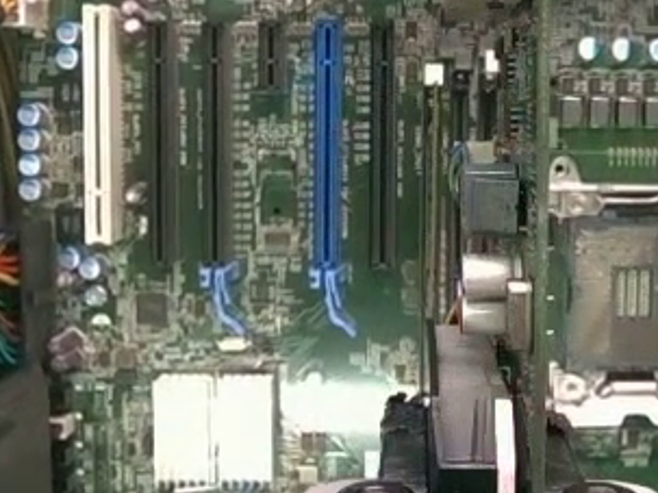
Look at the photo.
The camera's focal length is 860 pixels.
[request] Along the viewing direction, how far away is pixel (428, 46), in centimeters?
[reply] 31.1cm
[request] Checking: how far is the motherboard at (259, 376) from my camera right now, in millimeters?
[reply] 333mm
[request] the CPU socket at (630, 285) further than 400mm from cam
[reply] no
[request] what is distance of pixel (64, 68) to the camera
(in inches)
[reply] 12.6in
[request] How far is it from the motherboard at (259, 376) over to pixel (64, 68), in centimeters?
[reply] 13.5cm
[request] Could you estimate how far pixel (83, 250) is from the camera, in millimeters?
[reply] 333mm
